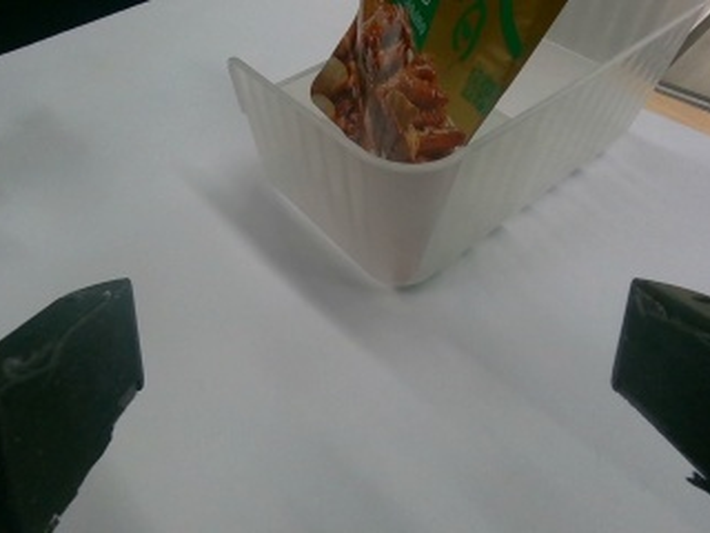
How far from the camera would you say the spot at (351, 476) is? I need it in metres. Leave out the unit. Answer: 0.197
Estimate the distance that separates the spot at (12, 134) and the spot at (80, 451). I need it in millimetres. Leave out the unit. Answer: 369
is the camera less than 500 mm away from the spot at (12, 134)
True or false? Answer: true
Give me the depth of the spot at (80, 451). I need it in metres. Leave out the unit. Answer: 0.067
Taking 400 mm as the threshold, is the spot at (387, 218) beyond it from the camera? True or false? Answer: false
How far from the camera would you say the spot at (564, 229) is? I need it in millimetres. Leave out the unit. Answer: 278
